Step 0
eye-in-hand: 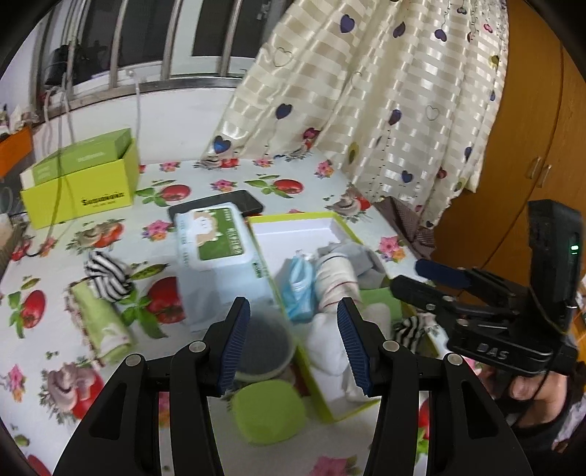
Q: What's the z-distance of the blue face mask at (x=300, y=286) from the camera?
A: It's 0.22 metres away.
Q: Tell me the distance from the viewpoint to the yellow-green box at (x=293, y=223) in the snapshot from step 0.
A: Depth: 0.36 metres.
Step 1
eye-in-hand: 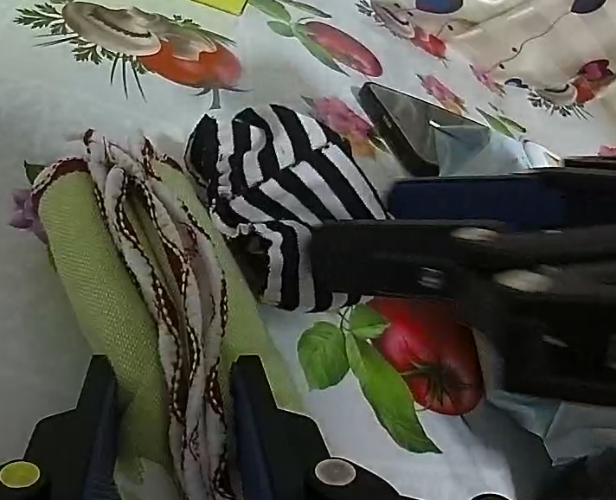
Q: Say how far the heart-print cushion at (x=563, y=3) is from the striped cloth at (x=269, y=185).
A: Around 0.49 metres.
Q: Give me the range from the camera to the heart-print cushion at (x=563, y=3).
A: Roughly 0.47 metres from the viewpoint.
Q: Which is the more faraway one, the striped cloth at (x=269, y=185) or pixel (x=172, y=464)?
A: The striped cloth at (x=269, y=185) lies farther out.
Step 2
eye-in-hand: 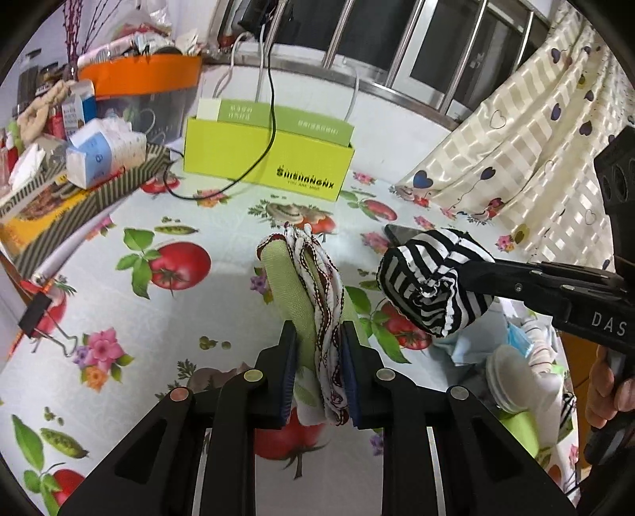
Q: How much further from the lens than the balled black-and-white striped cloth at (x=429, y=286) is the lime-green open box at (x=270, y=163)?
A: The lime-green open box at (x=270, y=163) is 0.22 metres farther back.
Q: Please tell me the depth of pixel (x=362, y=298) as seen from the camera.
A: It's 0.25 metres away.
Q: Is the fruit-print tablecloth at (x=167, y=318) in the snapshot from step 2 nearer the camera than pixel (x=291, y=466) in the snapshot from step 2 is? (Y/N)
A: N
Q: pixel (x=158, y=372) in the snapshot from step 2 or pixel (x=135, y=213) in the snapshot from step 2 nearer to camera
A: Looks like pixel (x=158, y=372) in the snapshot from step 2.
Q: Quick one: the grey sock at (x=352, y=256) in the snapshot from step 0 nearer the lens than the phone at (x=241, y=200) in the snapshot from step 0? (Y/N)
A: Y
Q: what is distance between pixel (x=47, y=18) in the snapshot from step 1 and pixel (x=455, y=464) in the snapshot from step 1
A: approx 0.27 metres
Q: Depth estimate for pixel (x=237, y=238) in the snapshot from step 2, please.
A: 0.27 metres from the camera.
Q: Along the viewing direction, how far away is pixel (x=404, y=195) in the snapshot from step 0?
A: Somewhere near 0.78 metres.
